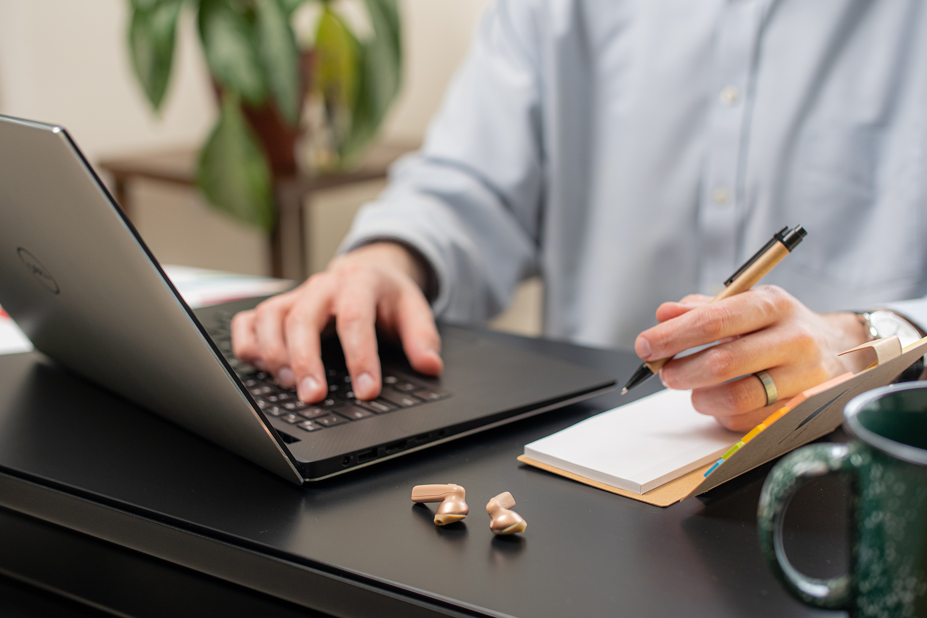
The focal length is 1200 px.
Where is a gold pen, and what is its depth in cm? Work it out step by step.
Location: (736, 286)
Edge pixels: (623, 394), (801, 227)
Span in the image = √((801 - 623)² + (394 - 227)²) = 244 px
Real span ≈ 13.1 cm
Depth = focal length × real span / span in the image = 1200 × 13.1 / 244 = 64.4 cm
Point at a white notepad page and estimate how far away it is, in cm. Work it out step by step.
Location: (638, 443)
Edge pixels: (526, 456), (741, 434)
Span in the image = √((741 - 526)² + (456 - 434)²) = 216 px
Real span ≈ 11.6 cm
Depth = focal length × real span / span in the image = 1200 × 11.6 / 216 = 64.4 cm
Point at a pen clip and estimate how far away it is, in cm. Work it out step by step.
Location: (759, 253)
Edge pixels: (724, 286), (789, 227)
Span in the image = √((789 - 724)² + (286 - 227)²) = 88 px
Real span ≈ 4.6 cm
Depth = focal length × real span / span in the image = 1200 × 4.6 / 88 = 62.7 cm
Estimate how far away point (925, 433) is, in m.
0.476
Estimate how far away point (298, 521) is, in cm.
57.1
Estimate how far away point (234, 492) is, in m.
0.599
